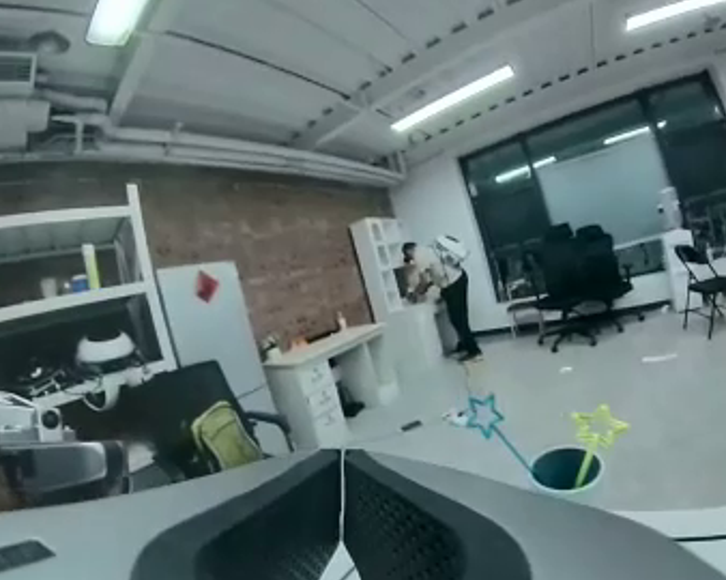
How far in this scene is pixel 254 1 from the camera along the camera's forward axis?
147.5cm

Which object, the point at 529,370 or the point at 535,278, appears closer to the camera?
the point at 529,370

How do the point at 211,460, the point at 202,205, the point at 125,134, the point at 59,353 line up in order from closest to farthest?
the point at 211,460 < the point at 59,353 < the point at 125,134 < the point at 202,205

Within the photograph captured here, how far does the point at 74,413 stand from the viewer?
3.757ft

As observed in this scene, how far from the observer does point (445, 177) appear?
4513 millimetres

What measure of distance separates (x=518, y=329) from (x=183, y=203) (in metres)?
4.066

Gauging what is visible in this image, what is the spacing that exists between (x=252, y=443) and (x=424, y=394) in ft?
6.472

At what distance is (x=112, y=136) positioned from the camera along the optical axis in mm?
1720

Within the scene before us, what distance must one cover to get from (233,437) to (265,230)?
217.8cm

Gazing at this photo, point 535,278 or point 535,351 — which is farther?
point 535,278

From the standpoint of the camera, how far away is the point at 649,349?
2.253 m

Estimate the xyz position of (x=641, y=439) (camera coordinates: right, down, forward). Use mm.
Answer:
(1495, 800, 1353)

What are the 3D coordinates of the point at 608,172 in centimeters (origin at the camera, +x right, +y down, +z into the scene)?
(316.4, -149.6, 348.9)

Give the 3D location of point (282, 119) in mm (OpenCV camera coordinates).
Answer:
(-783, -1677, 2916)

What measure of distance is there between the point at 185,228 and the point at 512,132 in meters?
4.171

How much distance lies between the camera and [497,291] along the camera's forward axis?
438.6 cm

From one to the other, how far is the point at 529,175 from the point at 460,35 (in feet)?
8.049

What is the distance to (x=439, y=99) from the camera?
2.607 metres

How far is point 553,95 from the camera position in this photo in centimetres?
348.8

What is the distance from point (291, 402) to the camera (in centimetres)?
243.1

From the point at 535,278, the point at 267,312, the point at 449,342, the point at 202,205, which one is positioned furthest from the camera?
the point at 449,342

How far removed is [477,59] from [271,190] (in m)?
2.430

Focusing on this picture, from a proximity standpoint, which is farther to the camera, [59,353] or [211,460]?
[59,353]
